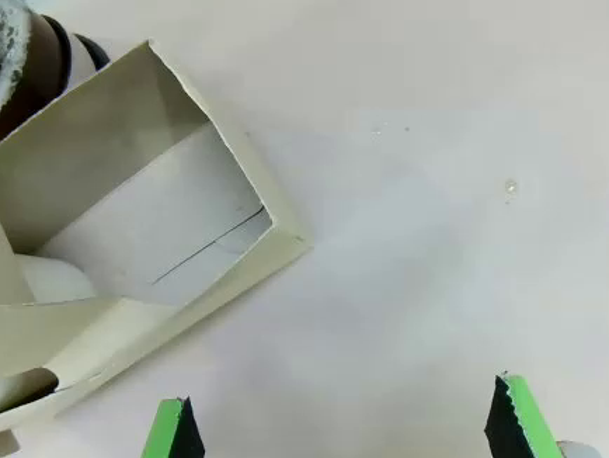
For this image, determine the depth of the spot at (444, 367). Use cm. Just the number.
22.6
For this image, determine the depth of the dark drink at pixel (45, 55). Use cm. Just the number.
22.1
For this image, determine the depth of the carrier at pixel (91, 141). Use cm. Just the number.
21.8
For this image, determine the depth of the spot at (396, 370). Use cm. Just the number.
23.0
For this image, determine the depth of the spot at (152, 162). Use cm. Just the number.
26.4
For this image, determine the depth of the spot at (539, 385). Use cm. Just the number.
21.7
